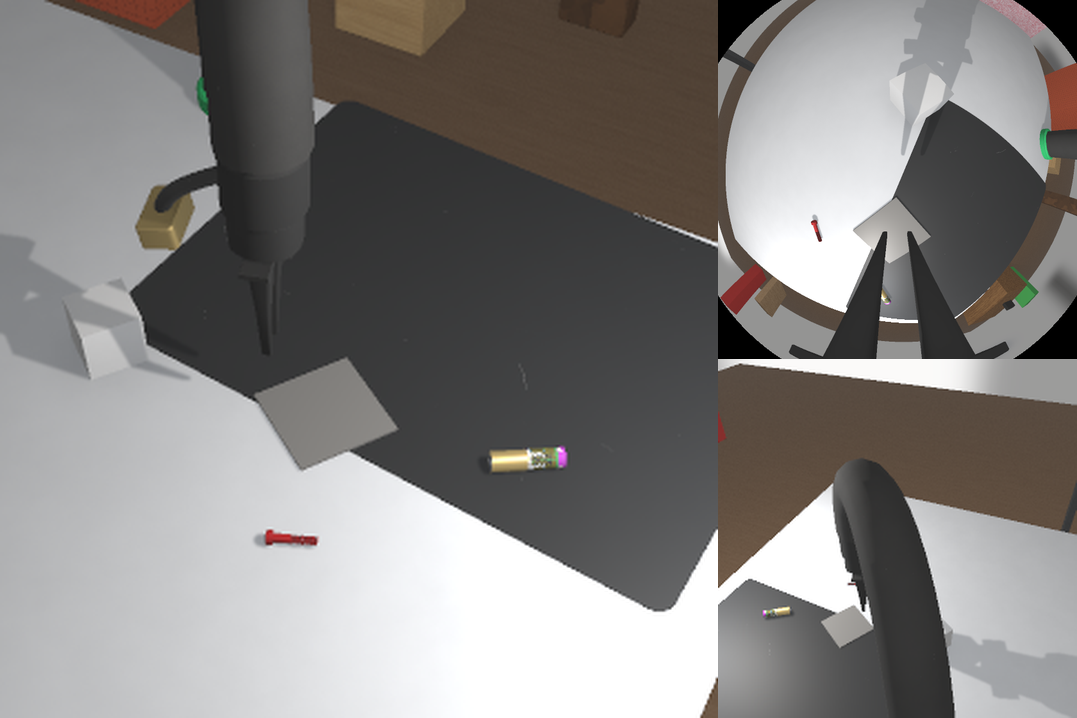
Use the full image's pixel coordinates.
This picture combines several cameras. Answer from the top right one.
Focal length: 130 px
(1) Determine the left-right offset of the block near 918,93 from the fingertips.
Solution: right: 2.5 cm
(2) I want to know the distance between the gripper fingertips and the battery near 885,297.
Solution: 24.0 cm
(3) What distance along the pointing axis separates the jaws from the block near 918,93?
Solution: 2.6 cm
